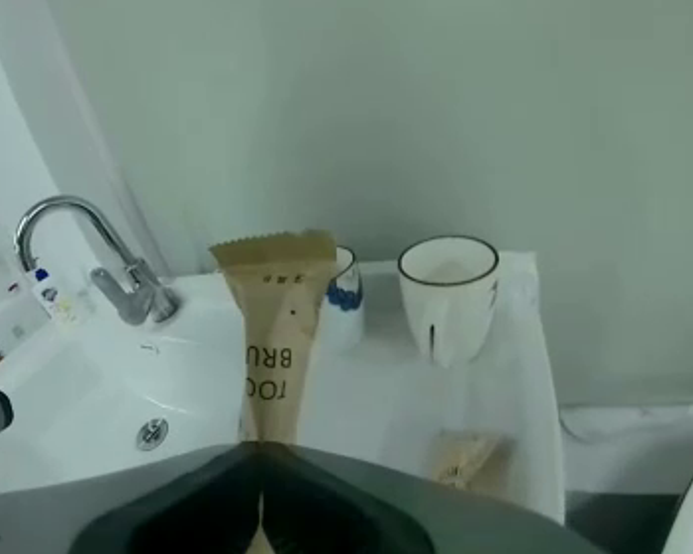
<question>Need depth of the point at (198, 64) from the camera. (Unit: m) Digits only.</question>
<answer>0.393</answer>
<question>Need depth of the point at (76, 190) from the camera. (Unit: m) Digits only.</question>
<answer>0.479</answer>
<question>Need depth of the point at (321, 212) from the camera. (Unit: m) Digits only.</question>
<answer>0.483</answer>
<question>Need depth of the point at (111, 133) from the camera. (Unit: m) Digits only.</question>
<answer>0.511</answer>
<question>Need depth of the point at (484, 74) from the camera. (Unit: m) Digits only.</question>
<answer>0.322</answer>
<question>Need depth of the point at (315, 24) from the camera. (Unit: m) Digits only.</question>
<answer>0.334</answer>
<question>Camera distance of the point at (470, 272) (m)? Digits only.</question>
<answer>0.251</answer>
<question>What's the distance between the point at (321, 212) and the point at (76, 190) (m)? Digits only.</question>
<answer>0.550</answer>
